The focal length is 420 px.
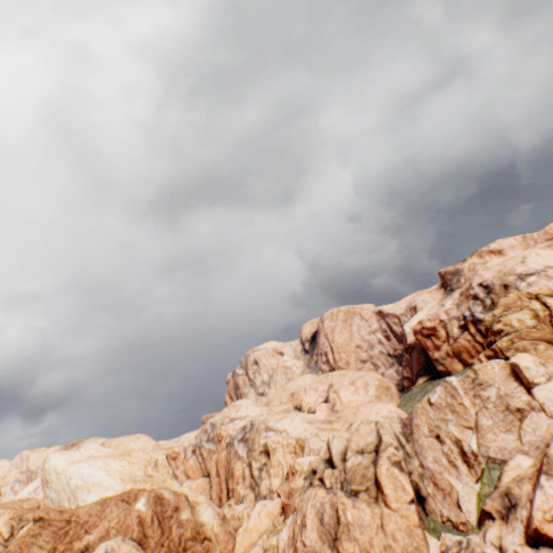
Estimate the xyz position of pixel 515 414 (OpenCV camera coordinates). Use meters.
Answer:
(15.83, 8.91, 29.13)

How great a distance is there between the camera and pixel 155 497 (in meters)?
52.5

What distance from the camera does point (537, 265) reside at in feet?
247

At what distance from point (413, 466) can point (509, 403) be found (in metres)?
7.79

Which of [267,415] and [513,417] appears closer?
[513,417]

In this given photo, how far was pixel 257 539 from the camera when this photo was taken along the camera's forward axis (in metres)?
59.2

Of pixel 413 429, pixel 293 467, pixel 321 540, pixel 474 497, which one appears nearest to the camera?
pixel 474 497

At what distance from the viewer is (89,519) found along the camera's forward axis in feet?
162

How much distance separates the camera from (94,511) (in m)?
50.3

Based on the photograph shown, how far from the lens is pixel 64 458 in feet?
211

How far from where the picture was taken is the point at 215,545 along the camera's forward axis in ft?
182

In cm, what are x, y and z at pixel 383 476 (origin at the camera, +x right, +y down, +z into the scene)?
(713, 1297, 2967)

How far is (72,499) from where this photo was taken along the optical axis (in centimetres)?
5953

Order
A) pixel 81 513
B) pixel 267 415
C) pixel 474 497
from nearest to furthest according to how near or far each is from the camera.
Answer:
pixel 474 497 < pixel 81 513 < pixel 267 415

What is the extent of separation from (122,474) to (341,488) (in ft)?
134

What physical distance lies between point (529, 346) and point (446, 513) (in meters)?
13.1

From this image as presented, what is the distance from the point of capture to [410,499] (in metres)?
27.9

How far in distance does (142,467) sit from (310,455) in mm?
25796

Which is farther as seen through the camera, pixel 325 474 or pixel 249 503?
pixel 249 503

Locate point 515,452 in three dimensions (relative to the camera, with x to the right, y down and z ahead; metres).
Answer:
(15.07, 10.89, 28.01)

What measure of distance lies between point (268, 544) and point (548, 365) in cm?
2612

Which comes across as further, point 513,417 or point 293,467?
point 293,467

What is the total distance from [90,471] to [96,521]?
12813 mm
